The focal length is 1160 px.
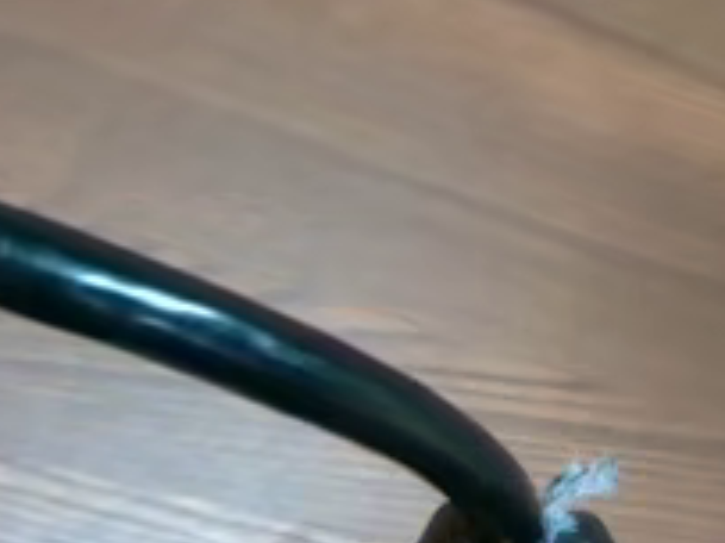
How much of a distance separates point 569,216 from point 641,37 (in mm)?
159

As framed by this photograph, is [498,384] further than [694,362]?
No

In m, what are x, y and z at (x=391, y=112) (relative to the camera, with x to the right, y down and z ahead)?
(0.019, -0.097, 0.708)

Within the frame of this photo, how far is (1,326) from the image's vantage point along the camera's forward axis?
1.922ft

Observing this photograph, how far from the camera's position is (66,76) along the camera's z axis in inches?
25.08

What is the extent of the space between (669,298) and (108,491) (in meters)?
0.366

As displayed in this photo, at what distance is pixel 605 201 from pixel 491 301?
0.386 ft

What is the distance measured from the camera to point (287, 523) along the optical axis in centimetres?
60.6

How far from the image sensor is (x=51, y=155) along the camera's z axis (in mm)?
620

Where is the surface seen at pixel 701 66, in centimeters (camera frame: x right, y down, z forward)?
(24.8, -14.9, 81.5)

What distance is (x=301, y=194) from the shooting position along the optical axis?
66.7 cm

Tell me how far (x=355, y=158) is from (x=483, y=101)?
10.4 centimetres

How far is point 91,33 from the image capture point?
65.0cm

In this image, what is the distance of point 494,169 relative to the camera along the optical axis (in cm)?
72.3

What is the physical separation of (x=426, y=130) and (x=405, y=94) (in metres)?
0.026

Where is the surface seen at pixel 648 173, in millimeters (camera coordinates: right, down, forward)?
(195, -66, 770)

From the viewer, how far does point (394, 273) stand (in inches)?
26.47

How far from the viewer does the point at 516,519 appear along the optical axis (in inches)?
3.59

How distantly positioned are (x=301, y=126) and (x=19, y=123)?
0.500ft
